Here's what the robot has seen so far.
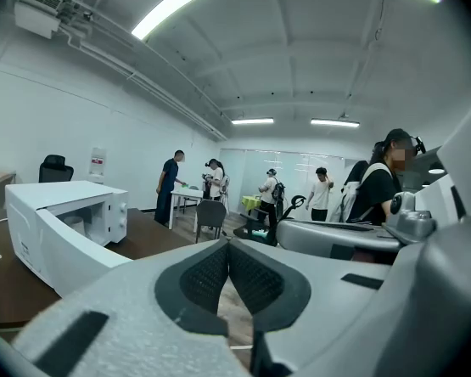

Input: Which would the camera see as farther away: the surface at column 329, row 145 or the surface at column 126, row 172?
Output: The surface at column 329, row 145
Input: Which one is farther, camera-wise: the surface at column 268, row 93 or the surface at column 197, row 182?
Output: The surface at column 197, row 182
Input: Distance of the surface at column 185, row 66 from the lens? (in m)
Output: 2.10 m
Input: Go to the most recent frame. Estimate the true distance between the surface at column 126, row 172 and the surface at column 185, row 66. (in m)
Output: 2.78 m
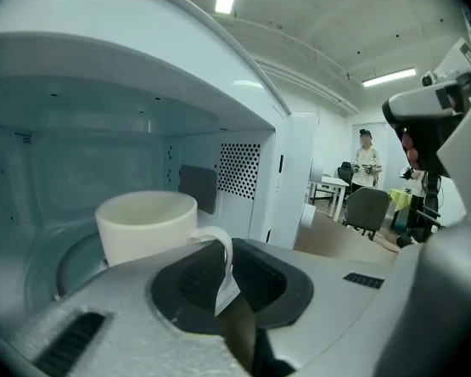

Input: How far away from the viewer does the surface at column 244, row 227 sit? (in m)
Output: 0.16 m
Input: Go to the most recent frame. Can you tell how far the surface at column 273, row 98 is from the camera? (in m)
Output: 0.11 m
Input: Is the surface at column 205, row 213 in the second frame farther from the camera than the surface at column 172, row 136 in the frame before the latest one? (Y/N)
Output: N
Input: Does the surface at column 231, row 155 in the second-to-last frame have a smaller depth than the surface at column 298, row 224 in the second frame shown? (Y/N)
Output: N
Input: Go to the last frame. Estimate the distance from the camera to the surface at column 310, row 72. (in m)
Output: 2.12 m
